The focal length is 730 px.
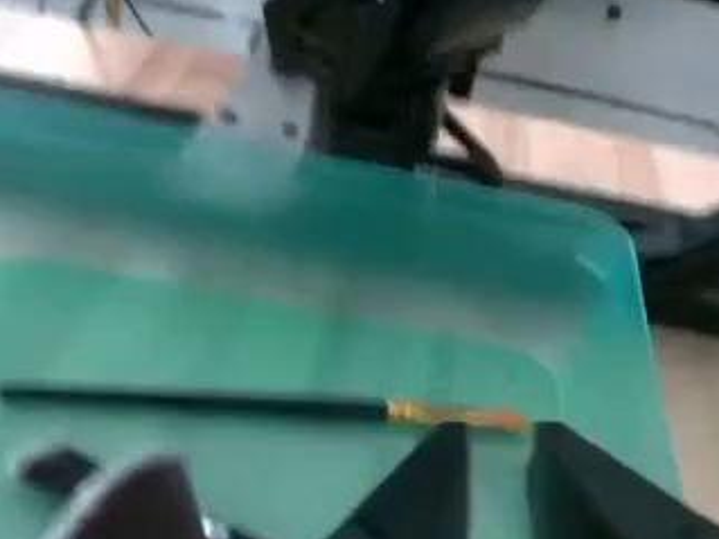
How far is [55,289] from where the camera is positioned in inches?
11.74

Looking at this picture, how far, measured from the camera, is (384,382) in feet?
0.915

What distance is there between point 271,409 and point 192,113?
0.195 m

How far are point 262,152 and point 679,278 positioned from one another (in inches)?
7.24

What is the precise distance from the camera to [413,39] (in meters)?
0.263

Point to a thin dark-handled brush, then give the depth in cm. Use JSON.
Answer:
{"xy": [228, 400], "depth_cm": 26.2}

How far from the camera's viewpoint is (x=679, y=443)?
0.272 meters

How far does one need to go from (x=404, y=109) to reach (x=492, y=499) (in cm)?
15.5

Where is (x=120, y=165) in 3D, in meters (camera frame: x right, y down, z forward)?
(-0.094, -0.040, 0.305)

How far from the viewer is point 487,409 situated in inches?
10.76

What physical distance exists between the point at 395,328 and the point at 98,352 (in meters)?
0.114

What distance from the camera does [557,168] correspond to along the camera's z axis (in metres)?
0.414

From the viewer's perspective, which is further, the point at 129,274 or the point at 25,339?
the point at 129,274

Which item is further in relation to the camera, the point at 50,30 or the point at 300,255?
the point at 50,30

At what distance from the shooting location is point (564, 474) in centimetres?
8.3

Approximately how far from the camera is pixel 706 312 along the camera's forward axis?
12.51 inches

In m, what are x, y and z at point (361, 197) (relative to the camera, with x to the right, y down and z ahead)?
(0.002, -0.028, 0.296)

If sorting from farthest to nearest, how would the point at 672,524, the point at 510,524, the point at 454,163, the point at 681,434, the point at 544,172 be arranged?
the point at 544,172 > the point at 454,163 > the point at 681,434 > the point at 510,524 > the point at 672,524
